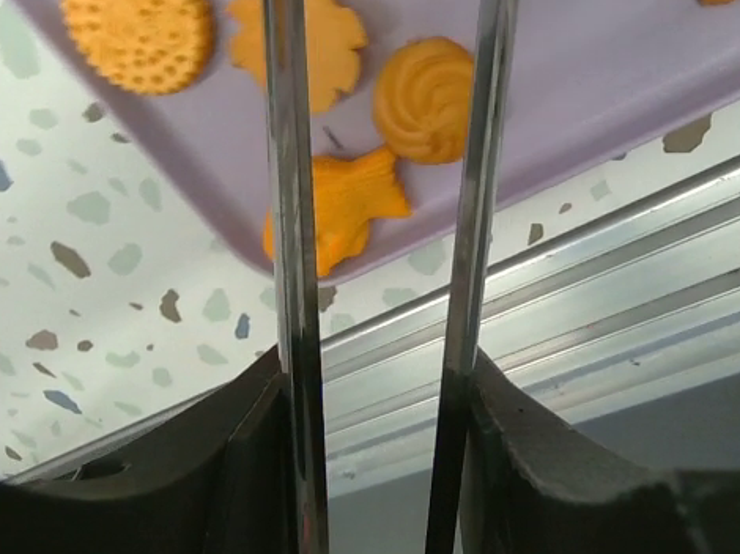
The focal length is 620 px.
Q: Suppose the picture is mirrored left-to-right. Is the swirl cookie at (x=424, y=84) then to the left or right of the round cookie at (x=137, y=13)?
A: Left.
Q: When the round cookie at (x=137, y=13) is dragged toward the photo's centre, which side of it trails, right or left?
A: Left.
